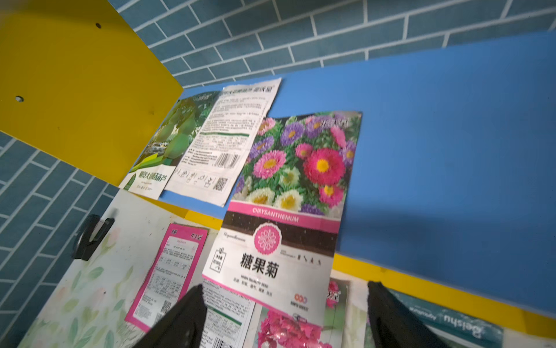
### The surface at (99, 123) further away than the chrysanthemum bag at pixel (288, 196)? Yes or no?
yes

### The surface at (197, 242) further away than the surface at (100, 214)? Yes or no?
no

### The surface at (404, 326) further away than the surface at (251, 126)? Yes or no?
no

### The surface at (369, 149) further away than the surface at (164, 91)? Yes or no?
no

### what's the real distance the surface at (99, 123) to the chrysanthemum bag at pixel (288, 196)
(in mm)
roughly 293 millimetres

